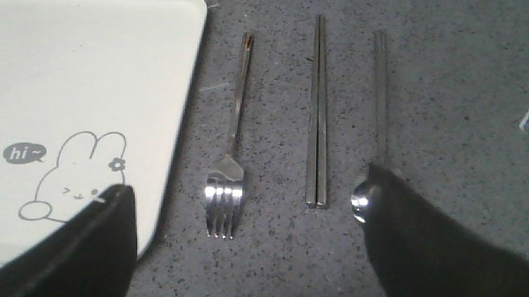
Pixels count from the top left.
Compared with panning right, does panning the camera left carry less or more chance of the white plate near (x=80, y=70) blocking the middle of the view?
1) less
2) more
2)
Where should a highlight box go to cover the white plate near (x=80, y=70), left or right?
1) left
2) right
1)
